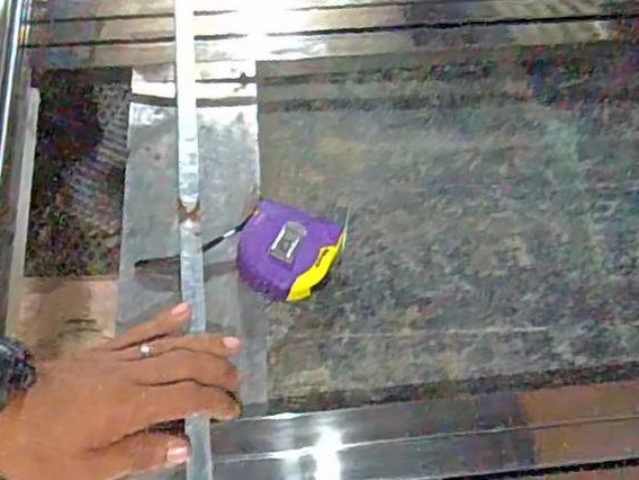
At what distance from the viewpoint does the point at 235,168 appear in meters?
0.56

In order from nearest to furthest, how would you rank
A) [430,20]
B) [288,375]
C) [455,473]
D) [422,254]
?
[455,473]
[288,375]
[422,254]
[430,20]

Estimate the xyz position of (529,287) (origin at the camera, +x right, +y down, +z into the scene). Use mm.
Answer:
(166, 38, 531)

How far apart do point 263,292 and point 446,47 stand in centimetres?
28.8

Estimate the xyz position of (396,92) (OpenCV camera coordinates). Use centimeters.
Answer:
(6.9, -13.2, 60.1)

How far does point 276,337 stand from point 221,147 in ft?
0.57

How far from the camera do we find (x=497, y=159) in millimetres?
588

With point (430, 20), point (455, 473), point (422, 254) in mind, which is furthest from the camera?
point (430, 20)

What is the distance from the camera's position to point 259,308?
19.79 inches

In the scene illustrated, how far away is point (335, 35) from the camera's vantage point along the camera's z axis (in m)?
0.60

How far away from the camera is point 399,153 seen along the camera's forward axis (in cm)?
57.7

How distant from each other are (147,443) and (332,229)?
200mm

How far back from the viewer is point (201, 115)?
567 mm

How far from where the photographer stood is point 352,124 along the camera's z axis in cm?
58.2

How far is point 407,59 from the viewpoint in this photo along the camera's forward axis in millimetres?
606

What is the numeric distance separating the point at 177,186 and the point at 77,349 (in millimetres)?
167

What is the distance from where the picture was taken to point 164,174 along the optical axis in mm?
548

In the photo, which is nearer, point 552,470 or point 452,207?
point 552,470

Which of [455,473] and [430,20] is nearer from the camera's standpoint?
[455,473]

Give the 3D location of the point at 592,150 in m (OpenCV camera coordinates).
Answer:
(0.241, -0.079, 0.598)

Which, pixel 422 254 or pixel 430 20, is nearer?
pixel 422 254

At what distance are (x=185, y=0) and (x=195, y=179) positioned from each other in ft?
0.59

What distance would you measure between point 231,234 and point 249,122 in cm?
11.6
